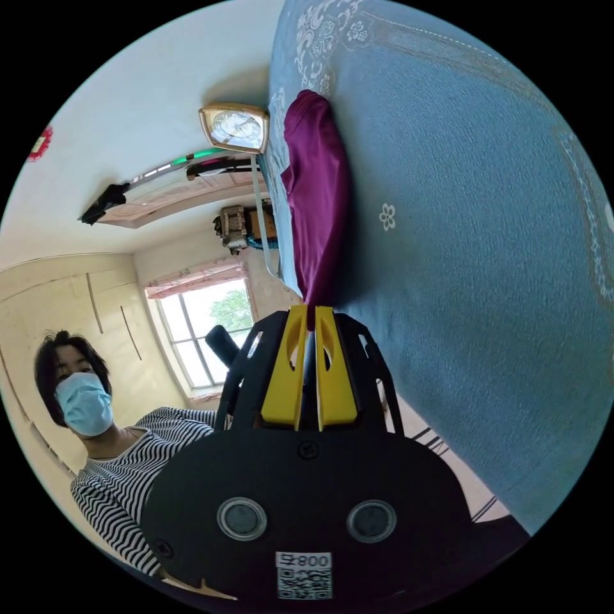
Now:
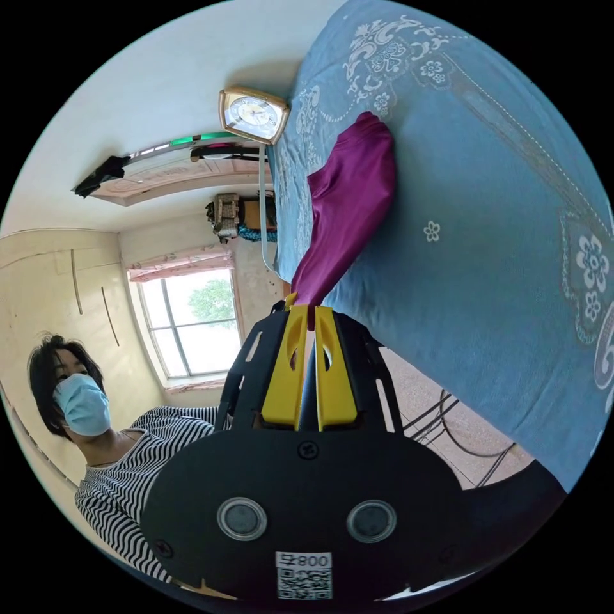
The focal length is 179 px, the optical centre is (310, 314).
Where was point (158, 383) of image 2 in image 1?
[182, 394]
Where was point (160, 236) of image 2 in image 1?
[173, 254]
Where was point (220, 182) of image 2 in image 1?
[223, 196]
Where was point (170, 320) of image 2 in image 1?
[191, 332]
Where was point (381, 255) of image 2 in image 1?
[346, 255]
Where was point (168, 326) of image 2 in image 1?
[189, 338]
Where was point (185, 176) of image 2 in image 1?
[188, 194]
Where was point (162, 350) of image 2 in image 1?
[185, 362]
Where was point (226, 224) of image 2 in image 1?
[234, 236]
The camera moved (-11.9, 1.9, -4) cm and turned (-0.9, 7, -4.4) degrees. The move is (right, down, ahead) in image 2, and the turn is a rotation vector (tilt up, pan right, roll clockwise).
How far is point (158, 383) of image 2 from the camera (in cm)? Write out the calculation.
In image 1: (182, 394)
Lens distortion: too large to triangulate
Estimated depth ≈ 415.9 cm
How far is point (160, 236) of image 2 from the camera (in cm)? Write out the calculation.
In image 1: (173, 254)
Lens distortion: too large to triangulate
Estimated depth ≈ 306.1 cm
